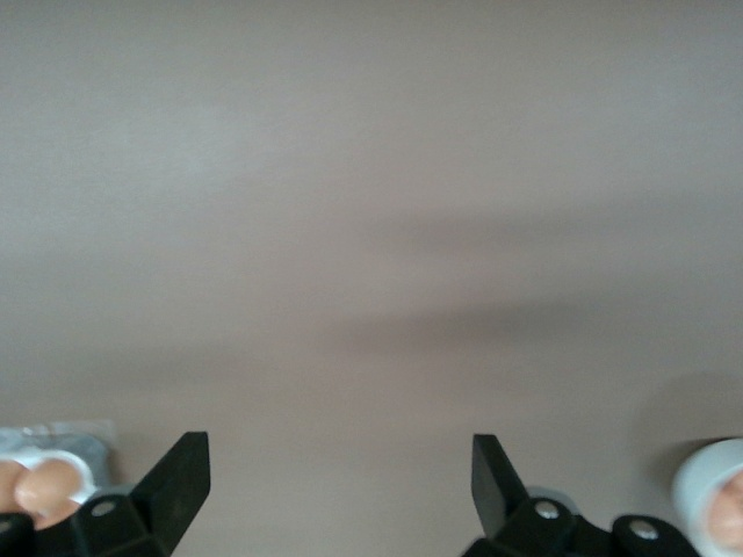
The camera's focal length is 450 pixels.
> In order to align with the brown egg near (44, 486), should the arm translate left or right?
Left
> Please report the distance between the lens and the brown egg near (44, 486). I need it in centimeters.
About 36.7 centimetres
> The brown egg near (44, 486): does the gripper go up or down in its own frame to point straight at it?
Down
